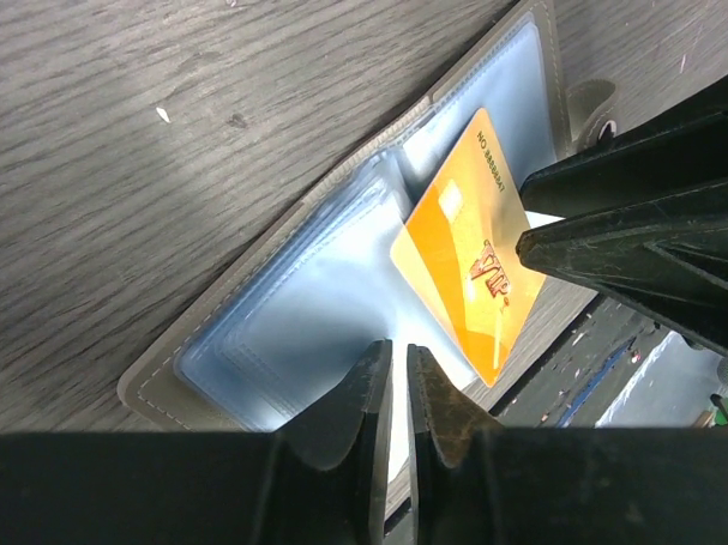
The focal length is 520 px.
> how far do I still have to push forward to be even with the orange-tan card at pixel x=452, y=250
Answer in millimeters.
About 25 mm.
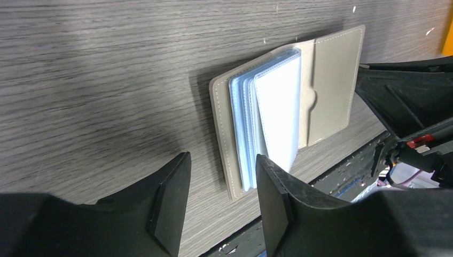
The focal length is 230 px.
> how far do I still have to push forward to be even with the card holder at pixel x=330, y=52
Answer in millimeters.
About 87 mm.
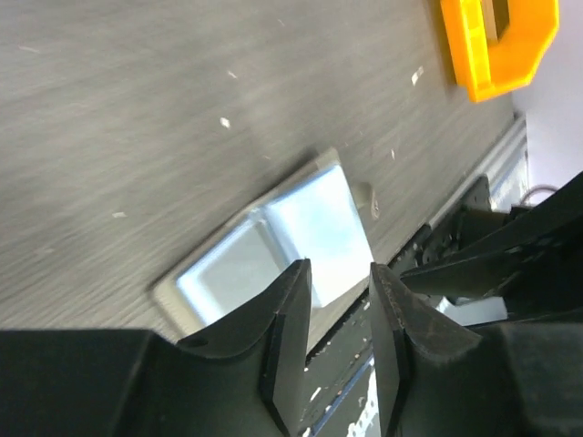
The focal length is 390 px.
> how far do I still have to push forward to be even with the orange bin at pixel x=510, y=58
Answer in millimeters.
About 370 mm.
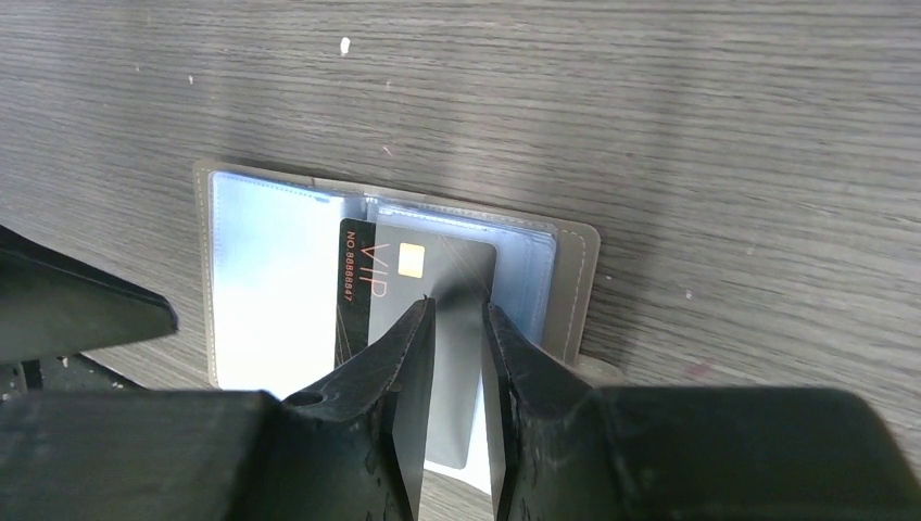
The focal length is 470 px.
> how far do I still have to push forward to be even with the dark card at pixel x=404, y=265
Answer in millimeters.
About 18 mm.
